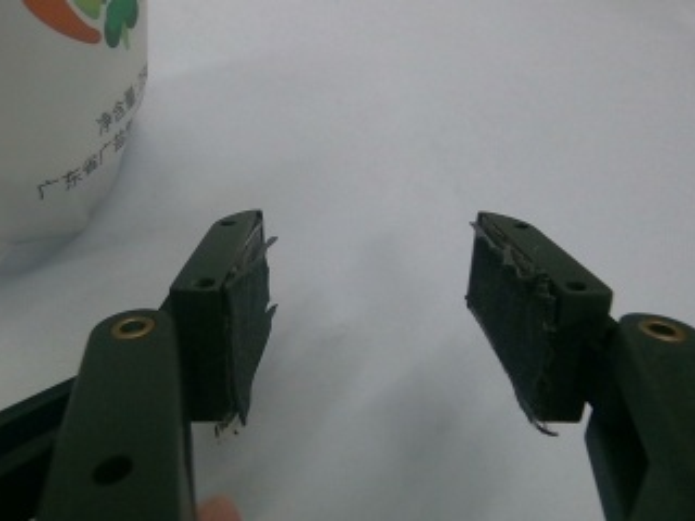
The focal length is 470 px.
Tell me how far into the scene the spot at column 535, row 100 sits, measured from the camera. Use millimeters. 209
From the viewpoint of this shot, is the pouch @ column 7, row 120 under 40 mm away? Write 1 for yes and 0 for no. 0
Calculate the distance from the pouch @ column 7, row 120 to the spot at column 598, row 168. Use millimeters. 195
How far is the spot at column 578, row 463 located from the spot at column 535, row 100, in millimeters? 154
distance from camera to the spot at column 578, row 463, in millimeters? 118
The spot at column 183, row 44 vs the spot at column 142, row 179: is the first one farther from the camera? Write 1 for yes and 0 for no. 1
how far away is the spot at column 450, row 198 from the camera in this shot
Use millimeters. 163
